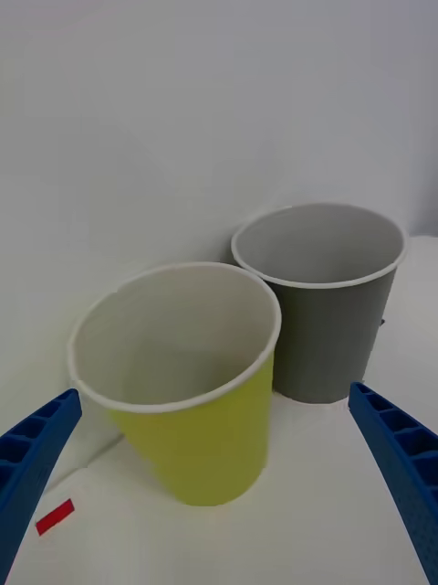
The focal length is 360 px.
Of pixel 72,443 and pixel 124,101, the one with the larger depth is pixel 72,443.
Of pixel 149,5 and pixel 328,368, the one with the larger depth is pixel 328,368.
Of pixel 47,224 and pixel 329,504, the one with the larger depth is pixel 329,504.
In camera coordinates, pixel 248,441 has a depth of 36.6 centimeters.
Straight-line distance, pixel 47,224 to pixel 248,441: 29.4 centimeters.
